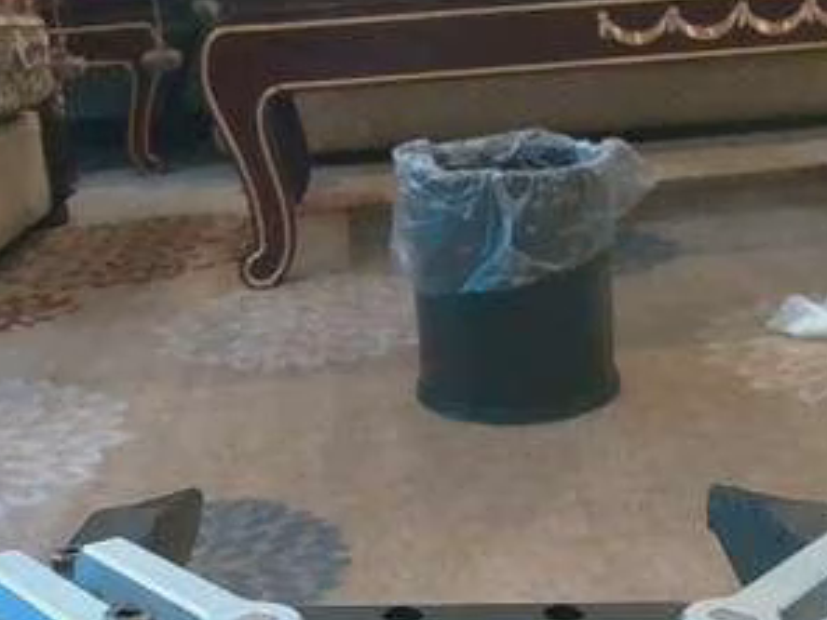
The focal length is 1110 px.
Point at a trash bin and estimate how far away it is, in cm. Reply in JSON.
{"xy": [504, 222], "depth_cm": 108.6}
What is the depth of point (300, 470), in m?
1.074
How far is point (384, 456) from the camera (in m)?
1.089
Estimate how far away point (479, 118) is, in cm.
284.2
